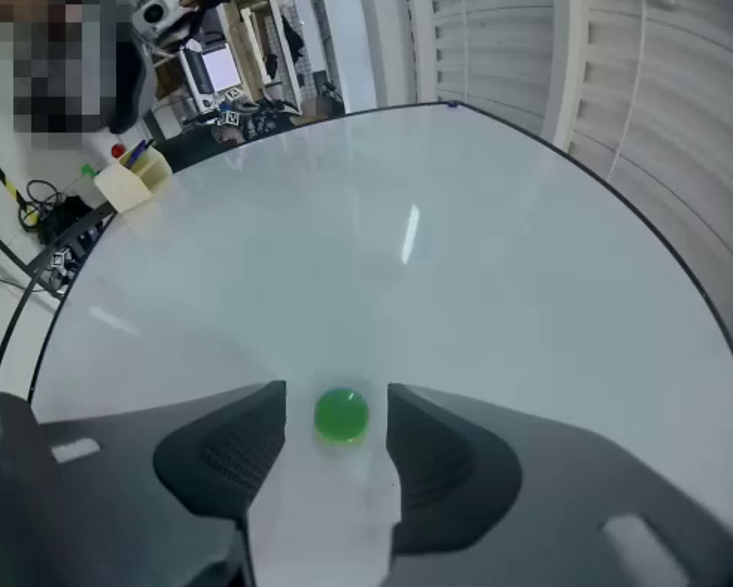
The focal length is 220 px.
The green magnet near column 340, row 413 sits 11 centimetres from the camera.
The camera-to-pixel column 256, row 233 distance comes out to 19 centimetres.
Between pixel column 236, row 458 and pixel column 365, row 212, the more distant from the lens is pixel column 365, row 212.
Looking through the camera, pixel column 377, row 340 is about 13 centimetres away.
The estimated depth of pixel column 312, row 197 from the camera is 22 centimetres.
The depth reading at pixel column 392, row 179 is 23 centimetres.
